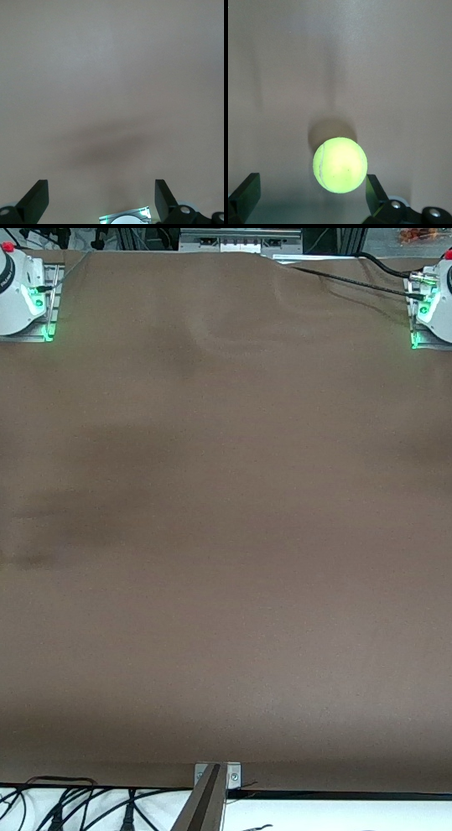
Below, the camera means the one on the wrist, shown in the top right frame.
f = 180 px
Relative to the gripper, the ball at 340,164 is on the right.
